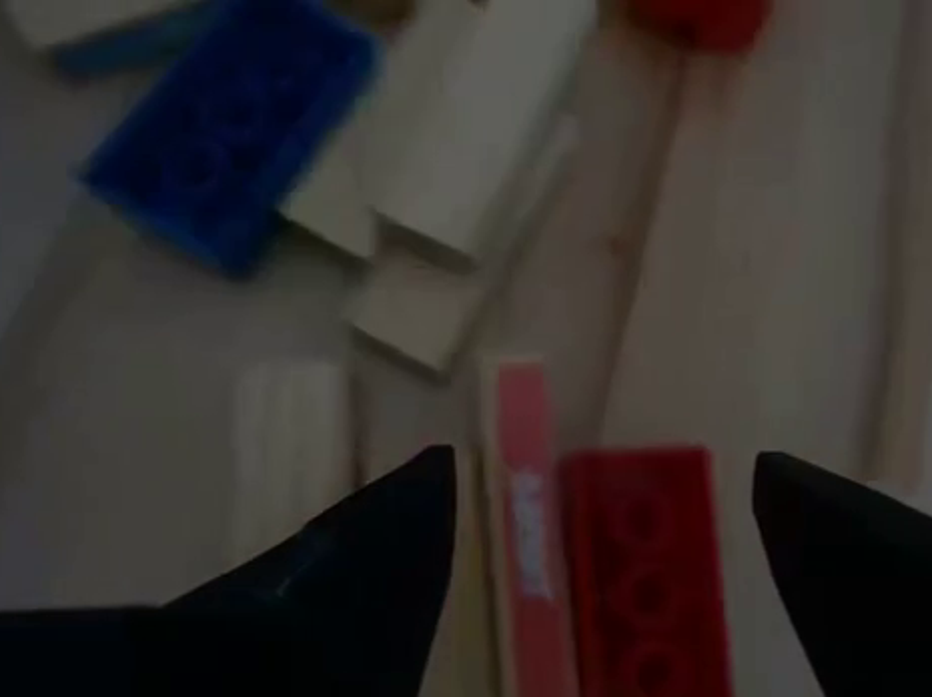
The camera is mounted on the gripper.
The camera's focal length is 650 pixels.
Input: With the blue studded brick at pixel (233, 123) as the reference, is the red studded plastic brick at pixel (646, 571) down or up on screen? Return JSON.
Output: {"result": "down"}
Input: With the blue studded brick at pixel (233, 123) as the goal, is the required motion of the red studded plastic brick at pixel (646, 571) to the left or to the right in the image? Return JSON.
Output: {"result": "left"}
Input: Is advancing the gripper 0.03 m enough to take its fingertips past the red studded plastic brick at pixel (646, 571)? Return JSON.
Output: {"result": true}
